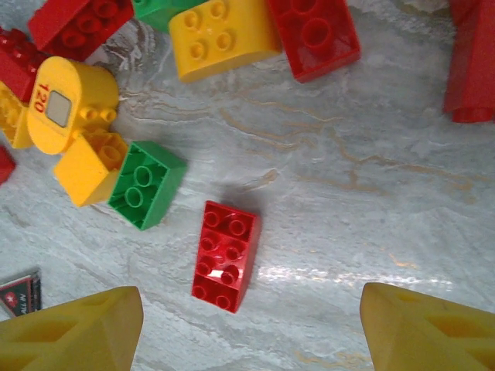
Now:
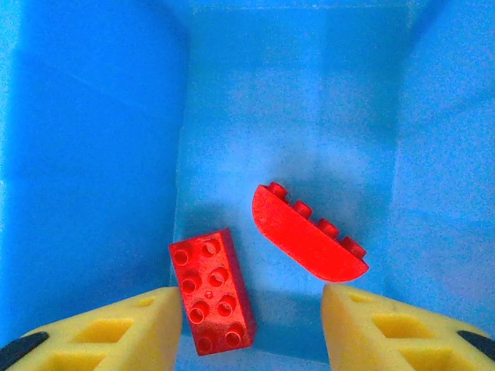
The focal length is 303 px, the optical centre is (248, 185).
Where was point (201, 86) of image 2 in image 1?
out of view
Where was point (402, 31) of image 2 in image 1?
out of view
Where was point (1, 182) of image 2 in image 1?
out of view
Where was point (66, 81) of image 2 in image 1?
out of view
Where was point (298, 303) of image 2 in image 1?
out of view
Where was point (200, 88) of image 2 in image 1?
out of view
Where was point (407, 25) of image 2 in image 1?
out of view
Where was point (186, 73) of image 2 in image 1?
out of view
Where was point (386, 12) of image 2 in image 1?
out of view
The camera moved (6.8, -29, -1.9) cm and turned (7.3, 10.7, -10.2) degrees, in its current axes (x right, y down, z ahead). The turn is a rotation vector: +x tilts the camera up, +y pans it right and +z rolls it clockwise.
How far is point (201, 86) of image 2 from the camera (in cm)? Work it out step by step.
Same point in image 1: out of view, so can't triangulate
Depth by eye ~ 18.6 cm
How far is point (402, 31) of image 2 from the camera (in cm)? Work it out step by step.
Same point in image 1: out of view, so can't triangulate
Depth by eye ~ 16.3 cm
